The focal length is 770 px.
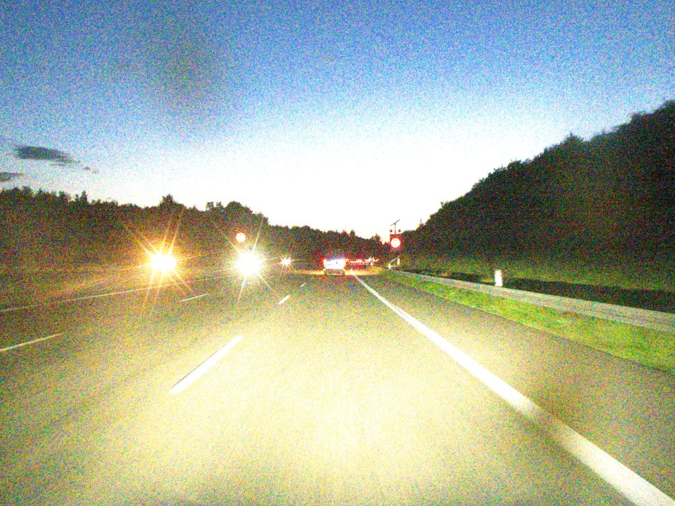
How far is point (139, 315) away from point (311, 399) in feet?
41.3

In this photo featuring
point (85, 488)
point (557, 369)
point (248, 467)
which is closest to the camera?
point (85, 488)

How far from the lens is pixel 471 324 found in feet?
61.1

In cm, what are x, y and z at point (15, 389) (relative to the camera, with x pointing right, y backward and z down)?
(-366, -878, 148)

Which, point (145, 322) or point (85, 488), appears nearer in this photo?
point (85, 488)

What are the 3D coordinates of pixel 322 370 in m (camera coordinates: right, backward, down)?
(-0.21, -10.63, 1.55)

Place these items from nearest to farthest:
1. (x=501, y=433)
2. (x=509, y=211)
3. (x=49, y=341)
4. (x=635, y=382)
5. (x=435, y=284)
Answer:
1. (x=501, y=433)
2. (x=635, y=382)
3. (x=49, y=341)
4. (x=435, y=284)
5. (x=509, y=211)

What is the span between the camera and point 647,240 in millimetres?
28031

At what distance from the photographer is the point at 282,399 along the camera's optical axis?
27.6 feet

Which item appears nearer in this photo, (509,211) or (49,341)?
(49,341)

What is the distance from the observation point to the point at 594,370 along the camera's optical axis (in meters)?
11.0

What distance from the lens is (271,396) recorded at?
8.60 metres

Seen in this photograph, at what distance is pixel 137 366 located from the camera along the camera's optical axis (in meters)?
10.9

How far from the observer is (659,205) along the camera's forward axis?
32042 millimetres

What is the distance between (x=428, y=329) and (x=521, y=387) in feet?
25.6

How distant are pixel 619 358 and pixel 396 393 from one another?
5386 mm

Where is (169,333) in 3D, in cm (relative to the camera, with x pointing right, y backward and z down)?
(-338, -1553, 155)

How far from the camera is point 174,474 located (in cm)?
547

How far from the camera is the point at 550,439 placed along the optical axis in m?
6.60

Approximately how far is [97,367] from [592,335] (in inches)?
378

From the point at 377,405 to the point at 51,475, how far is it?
11.8ft

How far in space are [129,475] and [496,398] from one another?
4614 millimetres

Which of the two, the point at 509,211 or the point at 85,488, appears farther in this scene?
the point at 509,211
